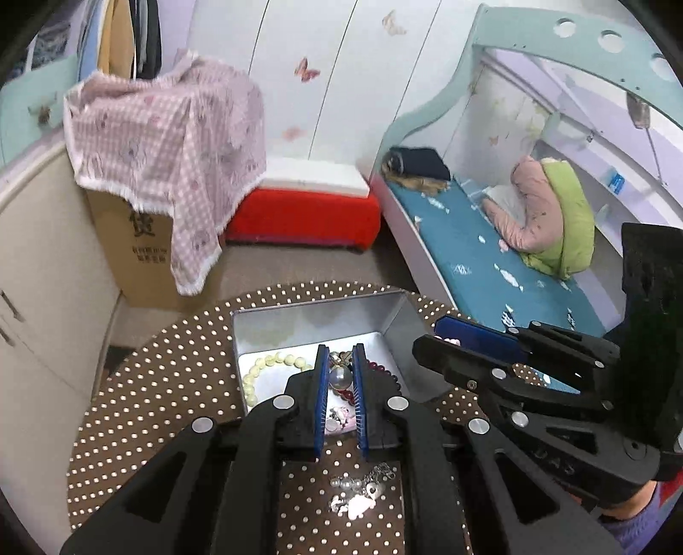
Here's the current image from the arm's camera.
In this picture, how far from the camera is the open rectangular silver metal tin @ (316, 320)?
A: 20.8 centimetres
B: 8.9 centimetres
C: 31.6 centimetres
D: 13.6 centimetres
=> A
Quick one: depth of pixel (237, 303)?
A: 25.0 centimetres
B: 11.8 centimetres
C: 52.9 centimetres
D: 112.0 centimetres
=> A
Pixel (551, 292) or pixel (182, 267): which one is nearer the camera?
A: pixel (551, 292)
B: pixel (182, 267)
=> B
